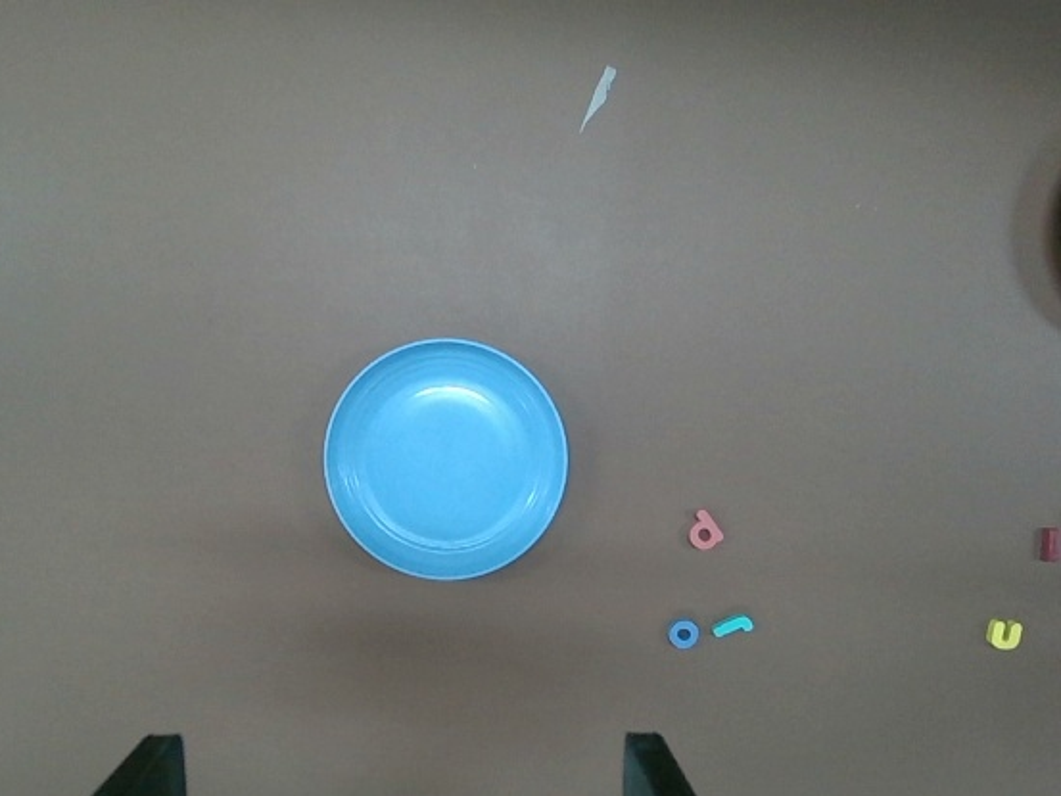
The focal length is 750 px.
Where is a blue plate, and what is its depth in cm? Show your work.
Pixel: (444, 445)
Edge pixels: (325, 459), (566, 459)
Span in pixels = 566 - 325 = 241 px
True span ~ 19.7 cm
Depth = focal length * true span / span in pixels = 750 * 19.7 / 241 = 61.3 cm
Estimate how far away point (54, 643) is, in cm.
66.6
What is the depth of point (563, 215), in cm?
60.3
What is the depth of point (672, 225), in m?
0.601
